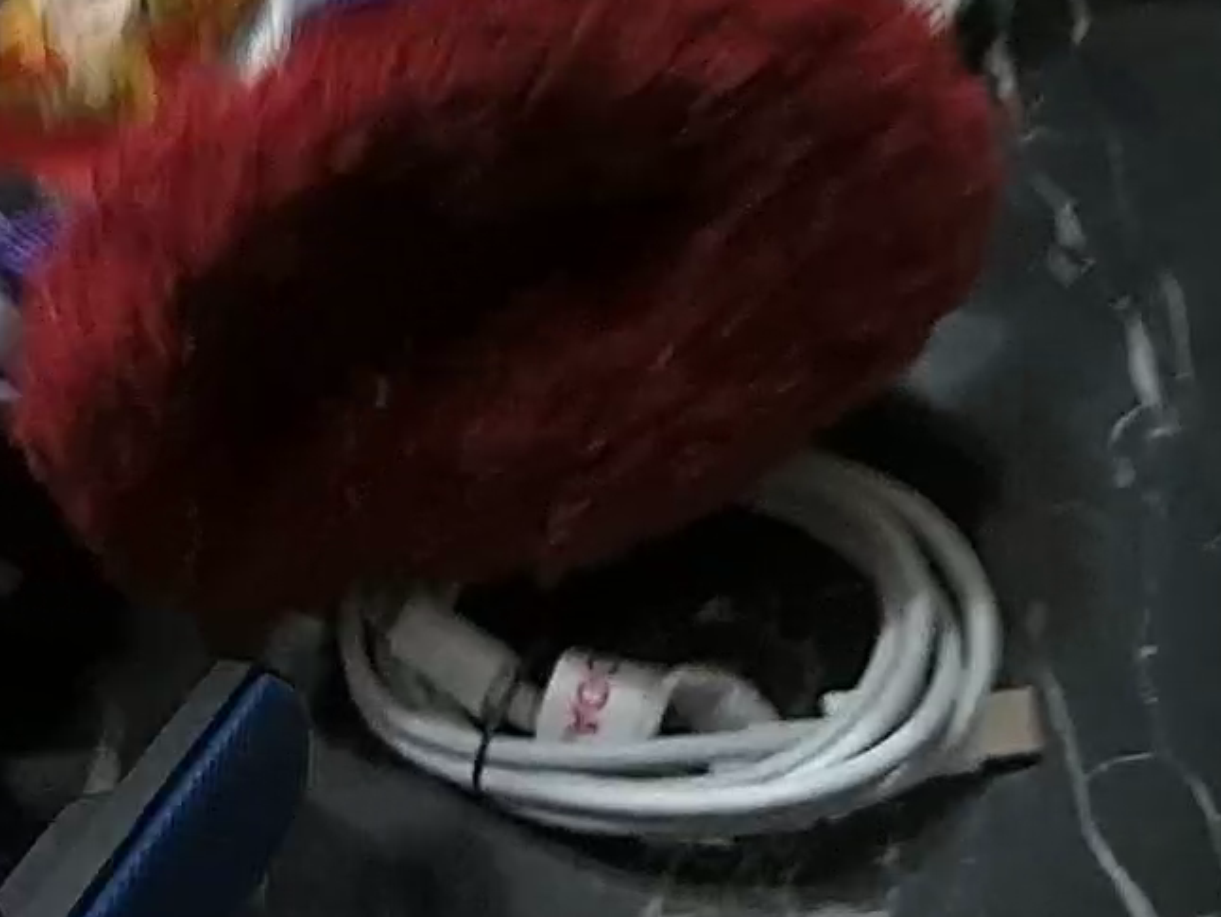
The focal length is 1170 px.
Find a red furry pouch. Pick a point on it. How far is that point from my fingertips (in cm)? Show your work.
Where the fingertips would meet: pixel (795, 646), depth ≈ 12.9 cm
Red furry pouch: pixel (509, 267), depth ≈ 9.8 cm
Ahead = object depth - fingertip depth = 9.8 - 12.9 = -3.1 cm
Right of the fingertips ≈ -2.5 cm
Down from the fingertips ≈ -4.1 cm
Total distance = √(ahead² + right² + down²) = √((-3.1)² + (-2.5)² + (-4.1)²) = 5.7 cm
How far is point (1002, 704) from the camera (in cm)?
12.0
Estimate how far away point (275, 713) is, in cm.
10.0
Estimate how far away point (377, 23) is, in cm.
9.1
